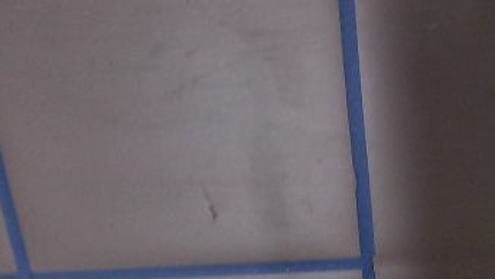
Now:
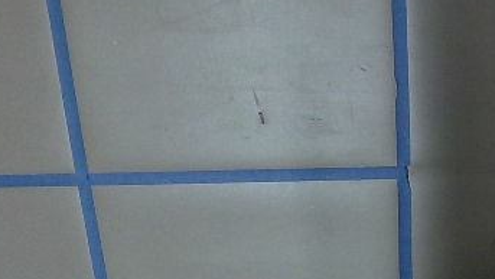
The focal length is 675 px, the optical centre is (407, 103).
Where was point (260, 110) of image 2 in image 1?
[211, 205]
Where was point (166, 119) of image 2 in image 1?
[111, 217]
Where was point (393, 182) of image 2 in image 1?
[357, 274]
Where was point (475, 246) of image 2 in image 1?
out of view
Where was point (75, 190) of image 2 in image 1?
out of view
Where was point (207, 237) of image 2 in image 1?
out of view
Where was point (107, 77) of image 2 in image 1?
[45, 176]
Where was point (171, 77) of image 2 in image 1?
[113, 175]
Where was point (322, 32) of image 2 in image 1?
[272, 126]
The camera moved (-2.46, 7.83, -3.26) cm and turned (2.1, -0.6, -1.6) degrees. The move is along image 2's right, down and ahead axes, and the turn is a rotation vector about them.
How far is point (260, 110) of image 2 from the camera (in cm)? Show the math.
In image 1: (211, 205)
Lens distortion: small
Corrected for the turn = (211, 205) rotated by (-2.1, 0.6, 1.6) degrees = (214, 225)
Parallax in y = 225 - 110 = 115 px
Pixels from centre = 225 - 103 = 122 px
Depth = (focal length × move down - pixels from centre × move ahead) / parallax = (675 × 7.83 - 122 × (-3.26)) / 115 = (5285.25 - (-397.72)) / 115 = 5682.97 / 115 = 49.4 cm
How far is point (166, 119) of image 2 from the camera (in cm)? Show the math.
In image 1: (111, 217)
Lens distortion: small
Corrected for the turn = (111, 217) rotated by (-2.1, 0.6, 1.6) degrees = (114, 234)
Parallax in y = 234 - 119 = 115 px
Pixels from centre = 234 - 103 = 131 px
Depth = (focal length × move down - pixels from centre × move ahead) / parallax = (675 × 7.83 - 131 × (-3.26)) / 115 = (5285.25 - (-427.06)) / 115 = 5712.31 / 115 = 49.7 cm
